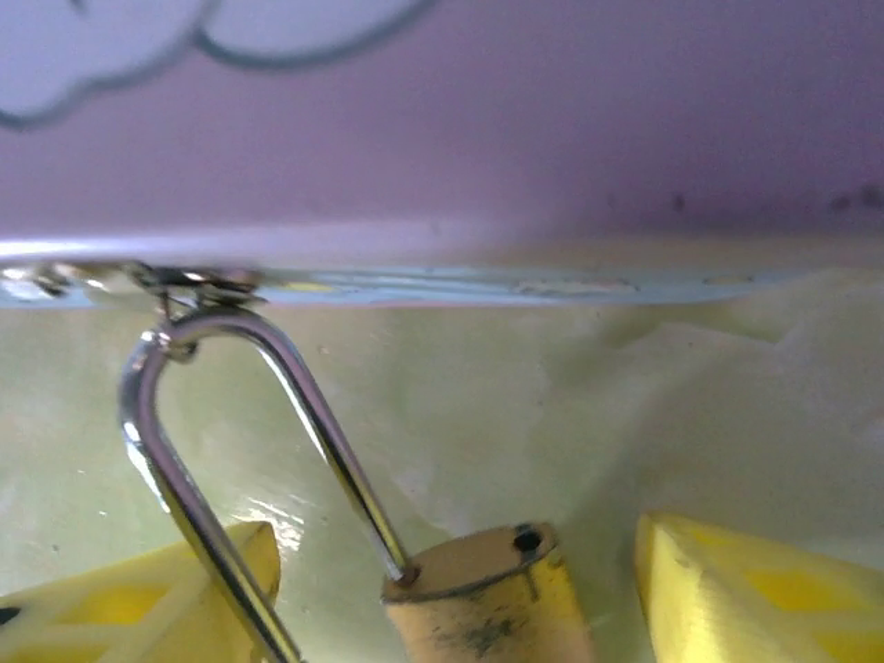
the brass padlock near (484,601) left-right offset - Right: 0.4 cm.
